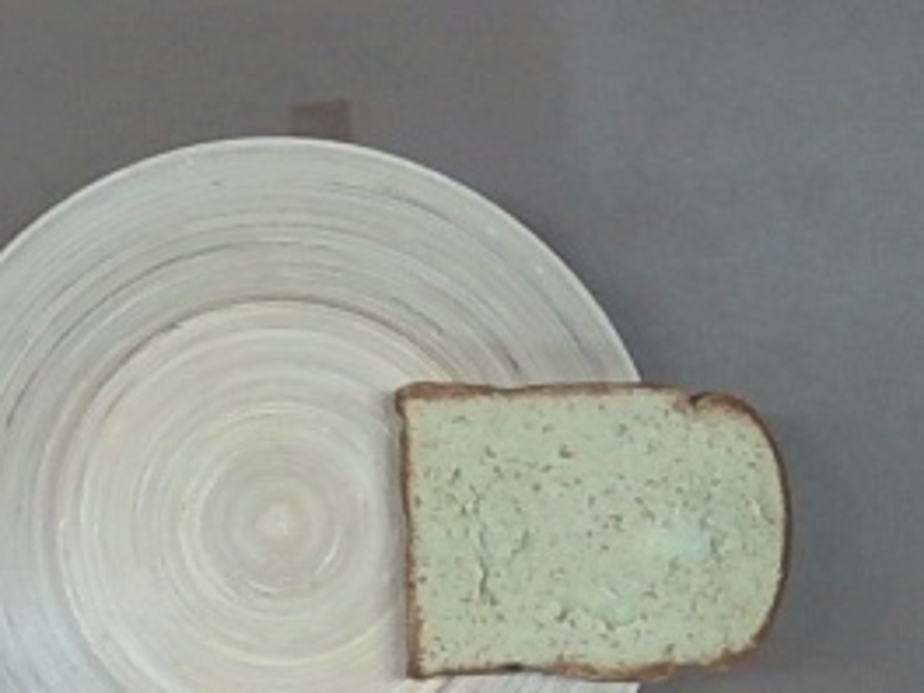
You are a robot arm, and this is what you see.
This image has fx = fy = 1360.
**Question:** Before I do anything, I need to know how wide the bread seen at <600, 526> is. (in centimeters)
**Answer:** 13.8

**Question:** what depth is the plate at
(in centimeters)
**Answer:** 55.1

